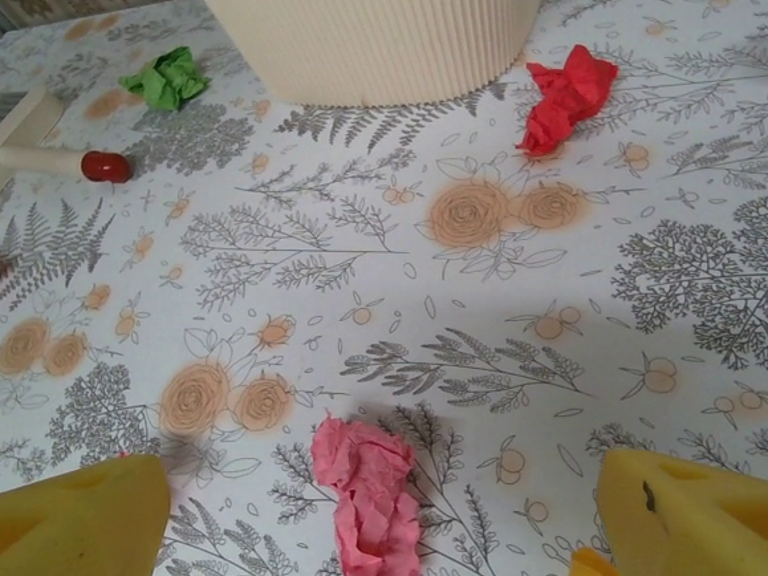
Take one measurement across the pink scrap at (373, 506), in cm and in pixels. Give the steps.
Real size ~ 3.1 cm
Edges: (336, 510), (416, 503)
Apparent size = sqrt((416 - 336)**2 + (510 - 503)**2) = 80 px
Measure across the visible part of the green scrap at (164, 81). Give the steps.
Real size ~ 4.4 cm
Edges: (152, 61), (180, 108)
Apparent size = sqrt((180 - 152)**2 + (108 - 61)**2) = 55 px
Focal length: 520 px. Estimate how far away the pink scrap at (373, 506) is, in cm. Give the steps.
Depth = focal length * real size / apparent size = 520 * 3.1 / 80 = 20.1 cm
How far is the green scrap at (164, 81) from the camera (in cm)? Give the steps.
Depth = focal length * real size / apparent size = 520 * 4.4 / 55 = 41.6 cm
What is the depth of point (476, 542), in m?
0.19
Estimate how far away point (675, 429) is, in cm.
19.3
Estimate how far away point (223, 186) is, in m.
0.35
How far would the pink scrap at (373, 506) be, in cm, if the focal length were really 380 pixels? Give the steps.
Depth = focal length * real size / apparent size = 380 * 3.1 / 80 = 14.7 cm
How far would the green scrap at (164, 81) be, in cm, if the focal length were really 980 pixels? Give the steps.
Depth = focal length * real size / apparent size = 980 * 4.4 / 55 = 78.4 cm
